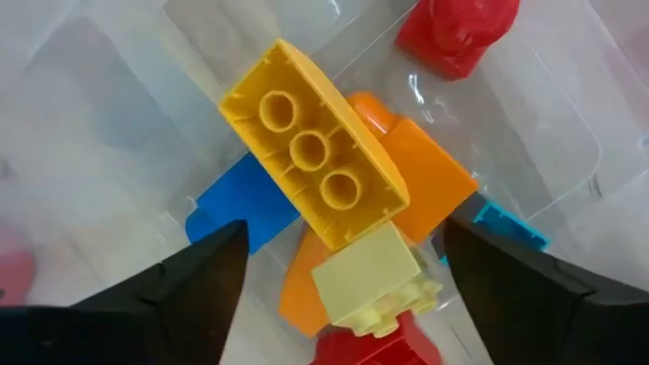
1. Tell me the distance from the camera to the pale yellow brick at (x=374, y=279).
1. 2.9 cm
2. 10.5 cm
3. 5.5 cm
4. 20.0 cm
2
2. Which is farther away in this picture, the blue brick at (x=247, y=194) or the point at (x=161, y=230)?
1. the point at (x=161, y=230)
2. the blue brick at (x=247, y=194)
1
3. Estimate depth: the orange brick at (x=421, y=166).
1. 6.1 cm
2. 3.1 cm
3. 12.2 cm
3
